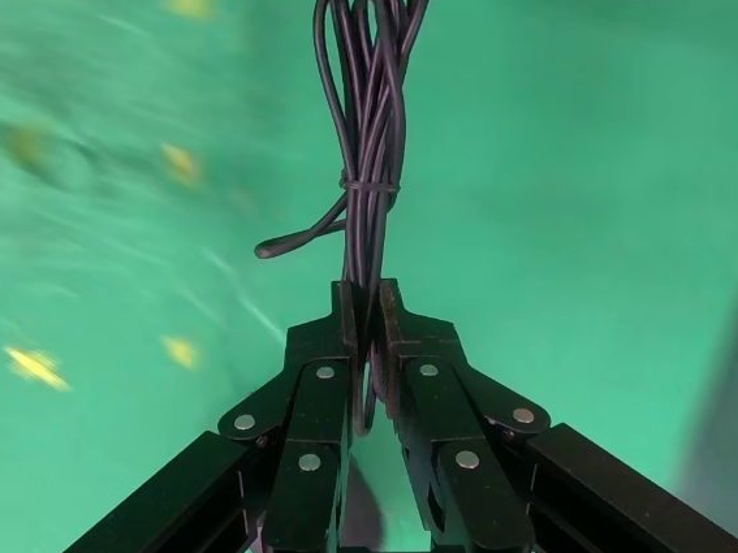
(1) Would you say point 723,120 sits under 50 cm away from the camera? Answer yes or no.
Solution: Yes.
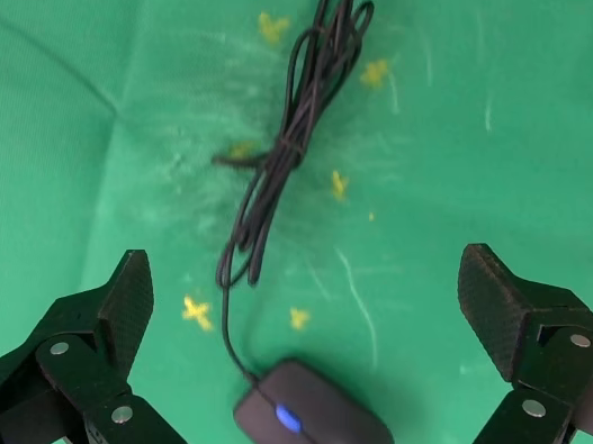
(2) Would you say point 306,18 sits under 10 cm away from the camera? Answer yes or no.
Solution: No.
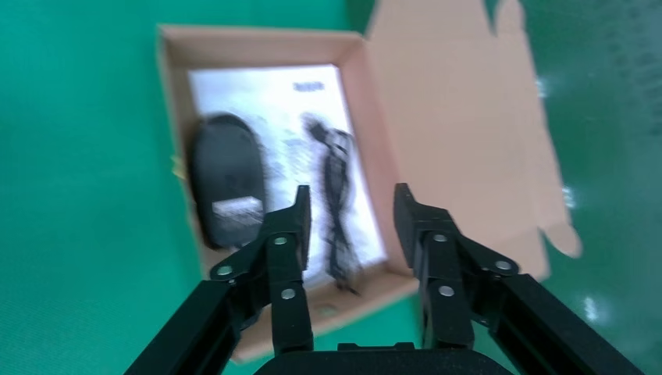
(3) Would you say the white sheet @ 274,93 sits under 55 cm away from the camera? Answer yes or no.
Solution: Yes.
